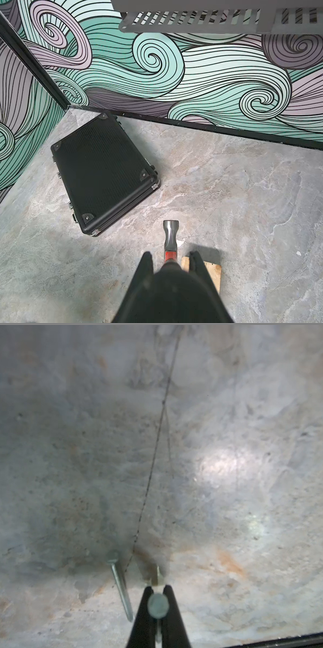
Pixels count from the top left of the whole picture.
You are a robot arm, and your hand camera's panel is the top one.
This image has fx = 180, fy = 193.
width (the closed black case at (104, 171)) - 21 cm
